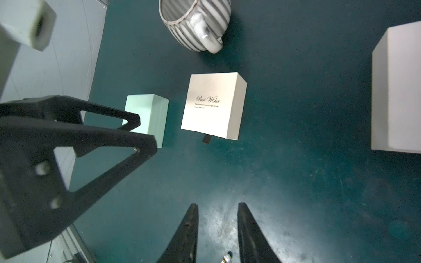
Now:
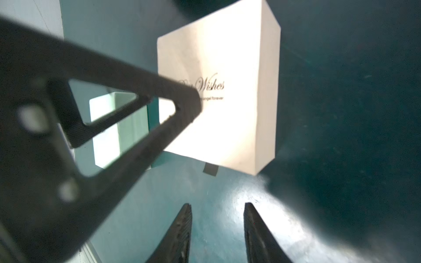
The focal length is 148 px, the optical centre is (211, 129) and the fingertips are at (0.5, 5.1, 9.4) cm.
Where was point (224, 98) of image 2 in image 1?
[218, 106]
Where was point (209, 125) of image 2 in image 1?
[211, 117]
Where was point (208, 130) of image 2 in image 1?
[210, 119]
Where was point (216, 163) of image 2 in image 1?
[210, 134]
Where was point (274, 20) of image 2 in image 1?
[244, 81]
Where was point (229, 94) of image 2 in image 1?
[221, 106]
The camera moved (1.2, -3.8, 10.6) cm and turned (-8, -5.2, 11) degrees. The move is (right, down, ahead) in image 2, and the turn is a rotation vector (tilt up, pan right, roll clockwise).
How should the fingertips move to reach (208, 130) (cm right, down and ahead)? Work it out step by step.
Match in image 1: (210, 119)
Lens distortion: small, but non-square pixels can throw off triangulation
Depth ≈ 8.8 cm
Right of the camera = (x - centre x) × depth / focal length = (208 - 211) × 8.8 / 148 = -0.2 cm
Down from the camera = (y - centre y) × depth / focal length = (130 - 129) × 8.8 / 148 = 0.1 cm
From the fingertips = (right, down, depth) - fingertips = (-0.2, 0.1, 8.8) - (0.5, 5.1, 9.4) = (-0.7, -5.0, -0.6) cm
Between the fingers? no
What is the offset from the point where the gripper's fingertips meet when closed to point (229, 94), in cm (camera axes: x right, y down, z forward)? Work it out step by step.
Match in image 1: (221, 106)
Lens distortion: small, but non-square pixels can throw off triangulation
Depth ≈ 7.8 cm
Right of the camera = (x - centre x) × depth / focal length = (229 - 211) × 7.8 / 148 = 0.9 cm
Down from the camera = (y - centre y) × depth / focal length = (94 - 129) × 7.8 / 148 = -1.8 cm
From the fingertips = (right, down, depth) - fingertips = (0.9, -1.8, 7.8) - (0.5, 5.1, 9.4) = (0.4, -6.9, -1.6) cm
Between the fingers? no
